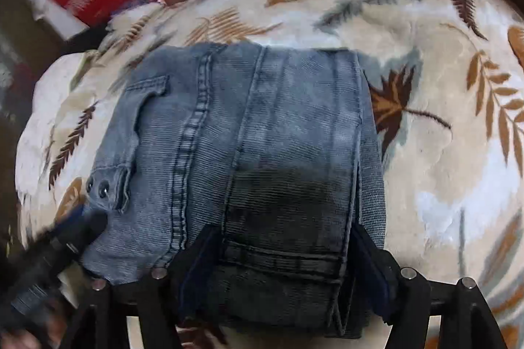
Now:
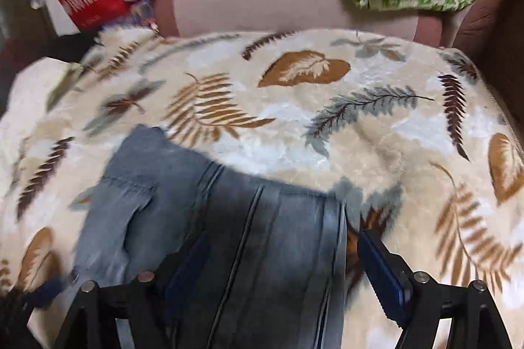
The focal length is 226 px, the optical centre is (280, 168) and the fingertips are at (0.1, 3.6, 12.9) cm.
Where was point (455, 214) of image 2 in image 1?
[485, 77]
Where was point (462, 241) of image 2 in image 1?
[501, 106]
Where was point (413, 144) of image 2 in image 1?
[419, 13]
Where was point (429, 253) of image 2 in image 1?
[466, 107]
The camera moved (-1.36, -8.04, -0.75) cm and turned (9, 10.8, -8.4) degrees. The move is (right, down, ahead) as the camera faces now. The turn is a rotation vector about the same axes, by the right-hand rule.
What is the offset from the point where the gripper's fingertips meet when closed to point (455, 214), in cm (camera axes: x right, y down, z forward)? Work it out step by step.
Same point in image 1: (485, 77)
Lens distortion: too large to triangulate
Estimated depth ≈ 17.3 cm
Right of the camera ≈ 17.5 cm
Down from the camera ≈ 4.7 cm
From the fingertips = (right, down, depth) - fingertips = (17.5, 4.7, 17.3) - (0.1, 3.6, 12.9) = (17.4, 1.1, 4.4) cm
Is that point where the fingertips would close? no
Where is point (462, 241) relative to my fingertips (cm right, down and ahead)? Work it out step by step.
Same point in image 1: (501, 106)
Lens distortion: too large to triangulate
Estimated depth ≈ 16.4 cm
Right of the camera ≈ 18.4 cm
Down from the camera ≈ 7.4 cm
From the fingertips = (right, down, depth) - fingertips = (18.4, 7.4, 16.4) - (0.1, 3.6, 12.9) = (18.3, 3.8, 3.5) cm
Is that point where the fingertips would close? no
